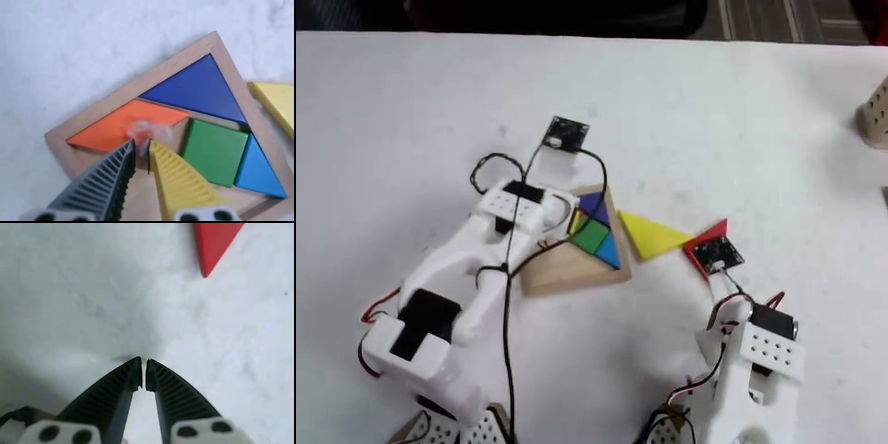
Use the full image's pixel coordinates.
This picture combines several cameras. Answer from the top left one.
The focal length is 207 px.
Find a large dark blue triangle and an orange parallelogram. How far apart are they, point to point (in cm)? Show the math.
Large dark blue triangle: at (197, 90), depth ≈ 12.0 cm
Orange parallelogram: at (115, 126), depth ≈ 12.4 cm
Offset across the image ≈ 5.3 cm
Depth offset = 12.4 − 12.0 = 0.4 cm
Distance = √(offset across the image² + depth offset²) = √(5.3² + 0.4²) = 5.3 cm
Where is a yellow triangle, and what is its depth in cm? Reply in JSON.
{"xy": [278, 101], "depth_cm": 12.5}
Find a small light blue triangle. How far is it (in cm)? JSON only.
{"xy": [257, 168], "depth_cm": 12.6}
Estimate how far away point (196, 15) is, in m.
0.127
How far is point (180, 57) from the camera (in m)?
0.119
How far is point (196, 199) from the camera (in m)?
0.085
